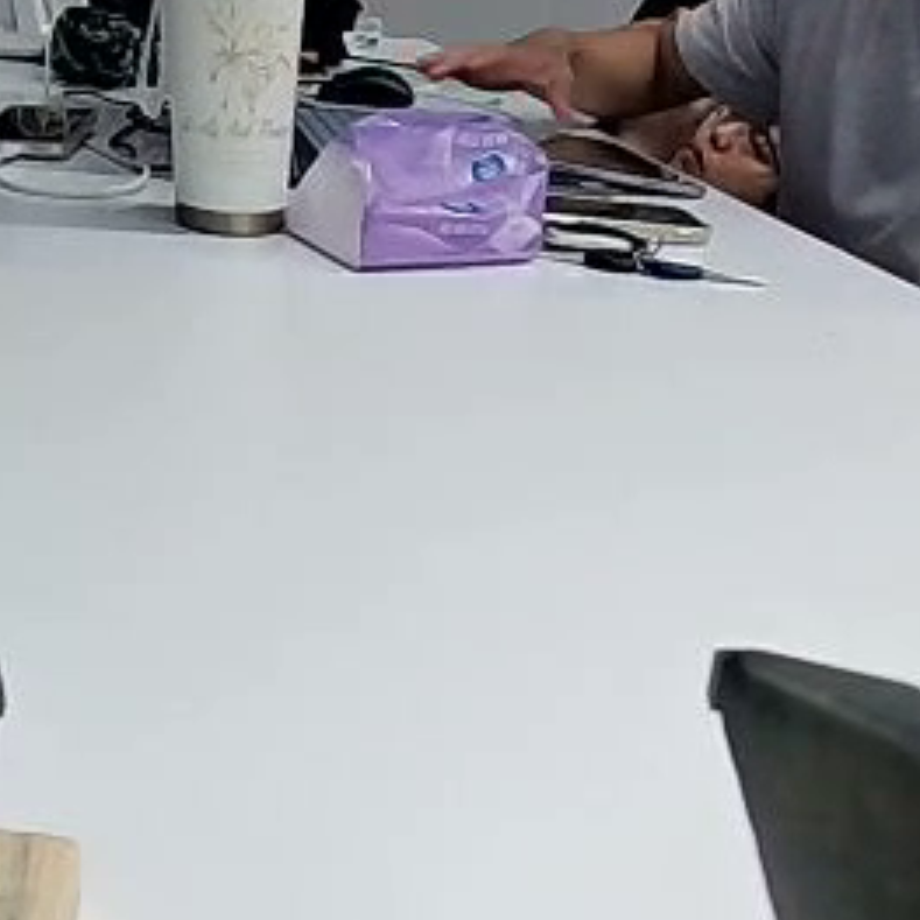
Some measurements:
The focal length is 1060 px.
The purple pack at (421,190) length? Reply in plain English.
13.1 cm, roughly.
